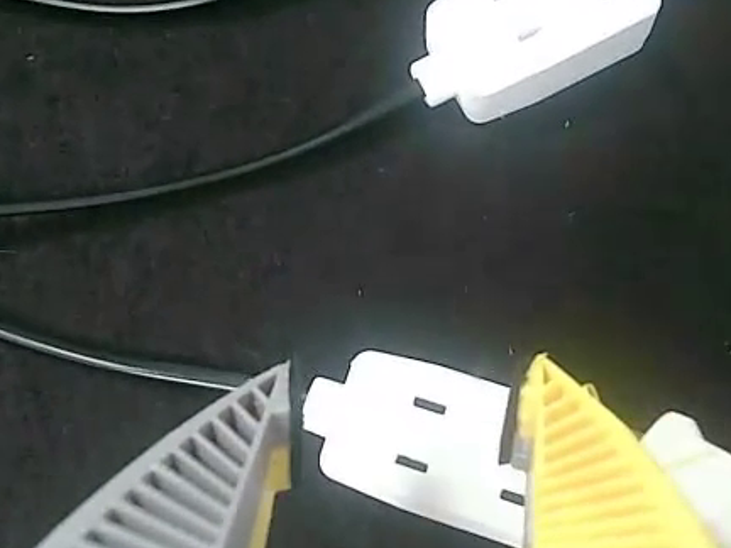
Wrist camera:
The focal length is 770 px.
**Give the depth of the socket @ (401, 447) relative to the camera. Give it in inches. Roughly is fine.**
6 in

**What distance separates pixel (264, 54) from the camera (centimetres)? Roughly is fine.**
20 cm

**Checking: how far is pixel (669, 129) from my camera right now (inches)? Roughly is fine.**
7 in

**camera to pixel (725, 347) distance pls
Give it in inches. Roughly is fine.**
7 in

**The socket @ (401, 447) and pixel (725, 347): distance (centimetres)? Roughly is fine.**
8 cm

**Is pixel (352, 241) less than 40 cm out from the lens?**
Yes

